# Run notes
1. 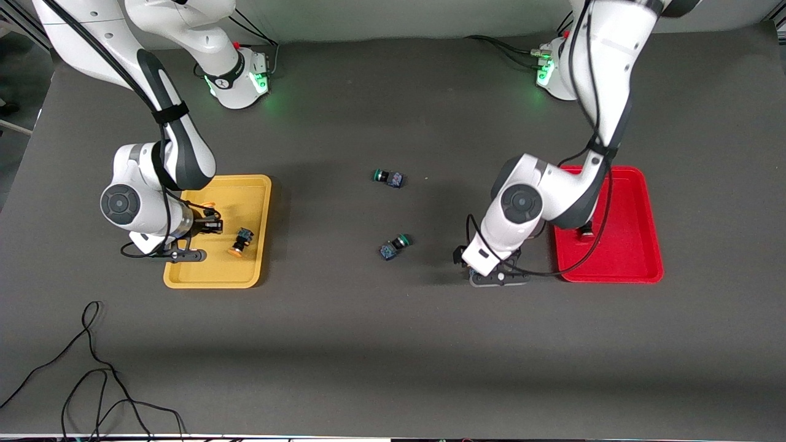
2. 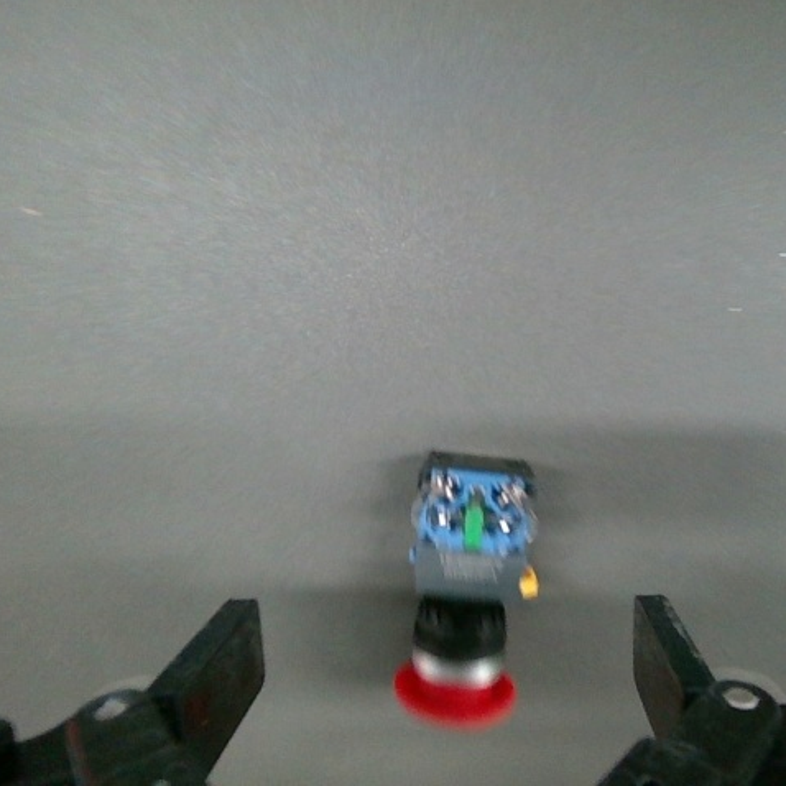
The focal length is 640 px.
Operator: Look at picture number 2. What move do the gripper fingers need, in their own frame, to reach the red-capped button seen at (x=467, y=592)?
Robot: right 0.1 inches, up 0.1 inches and forward 1.0 inches
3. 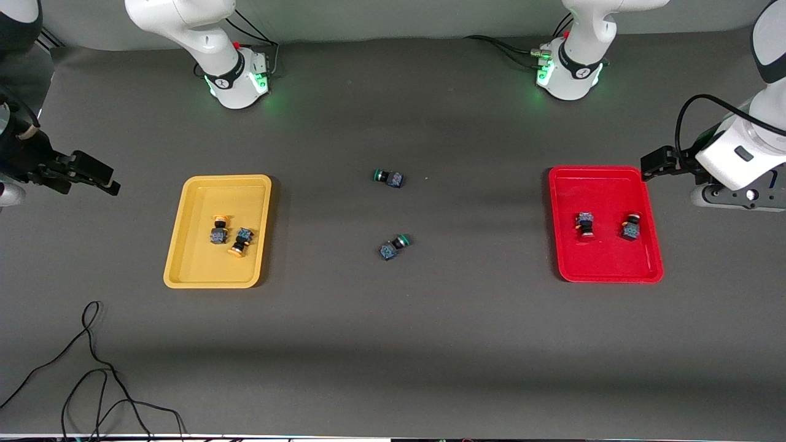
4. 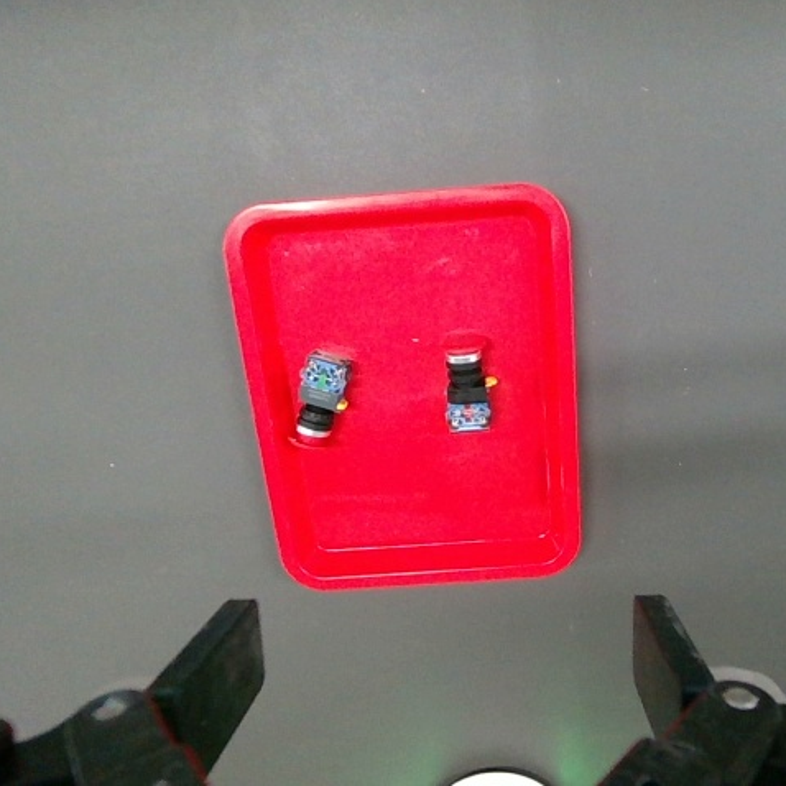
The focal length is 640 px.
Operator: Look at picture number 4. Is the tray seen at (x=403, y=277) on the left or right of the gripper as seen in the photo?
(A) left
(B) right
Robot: A
